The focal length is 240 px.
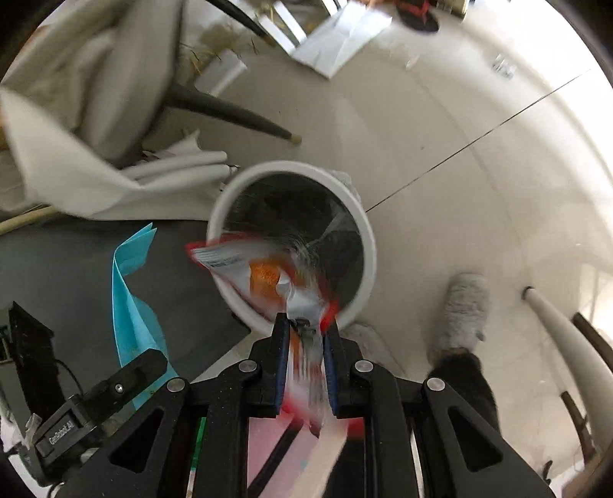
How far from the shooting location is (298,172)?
0.835 feet

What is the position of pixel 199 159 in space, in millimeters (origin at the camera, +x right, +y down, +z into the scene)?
(-218, -206, 422)

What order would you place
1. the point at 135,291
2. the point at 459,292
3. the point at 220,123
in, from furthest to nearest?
the point at 220,123, the point at 459,292, the point at 135,291

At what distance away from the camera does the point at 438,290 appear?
0.485 meters

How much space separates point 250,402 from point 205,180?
17.39 inches

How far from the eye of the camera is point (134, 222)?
1.236ft

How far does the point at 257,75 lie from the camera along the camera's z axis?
0.509 meters

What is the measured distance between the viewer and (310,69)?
0.456m

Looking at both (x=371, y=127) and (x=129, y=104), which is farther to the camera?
(x=371, y=127)

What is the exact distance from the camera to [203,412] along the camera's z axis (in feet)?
0.205

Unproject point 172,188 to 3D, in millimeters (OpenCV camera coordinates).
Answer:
(-221, -118, 340)

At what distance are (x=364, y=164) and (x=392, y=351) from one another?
47.4 cm

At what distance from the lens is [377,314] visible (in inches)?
21.89

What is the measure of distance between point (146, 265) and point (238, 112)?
1.076ft

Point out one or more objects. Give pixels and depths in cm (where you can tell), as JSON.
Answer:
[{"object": "rice bag", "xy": [263, 276]}, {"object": "dark leg", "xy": [237, 115], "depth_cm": 30.4}, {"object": "grey slipper", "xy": [463, 306], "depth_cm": 43.6}]

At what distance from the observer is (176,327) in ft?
1.384

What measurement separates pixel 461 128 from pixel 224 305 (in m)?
0.703

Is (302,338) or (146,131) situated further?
(146,131)
